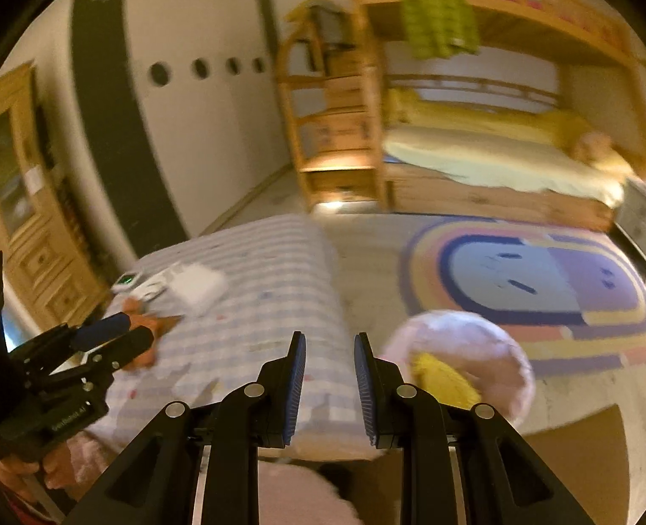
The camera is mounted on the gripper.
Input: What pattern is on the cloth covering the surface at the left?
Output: It has a checked pattern in pale blue-grey and white.
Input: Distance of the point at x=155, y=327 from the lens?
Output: 31.5 cm
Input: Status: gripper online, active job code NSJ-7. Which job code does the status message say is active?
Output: NSJ-7
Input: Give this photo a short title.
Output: Robot gripper in a bedroom with a bunk bed
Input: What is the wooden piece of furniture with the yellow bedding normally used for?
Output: It is a bunk bed, normally used for sleeping.
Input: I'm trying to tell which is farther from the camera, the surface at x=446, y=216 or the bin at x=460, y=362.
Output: the surface at x=446, y=216
